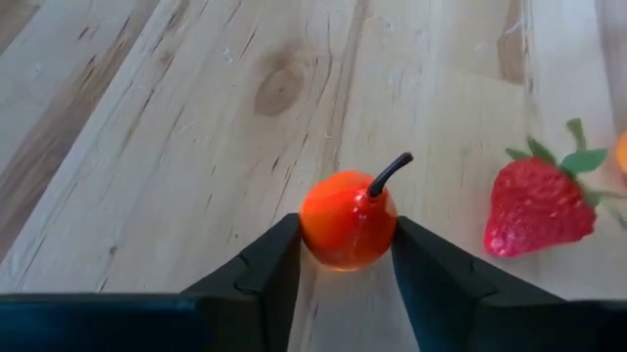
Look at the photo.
Quick one: in the hand's frame, is the strawberry seen at (541, 206) up or down from the tool line, and how far (millimetres)? That's 13mm up, gripper frame.
left or right to line up w/ the strawberry seen at (541, 206)? Right.
In the image seen by the wrist camera, must the arm shift upward or downward to aim at the small orange-red stemmed fruit seen at (347, 217)? That's a move up.
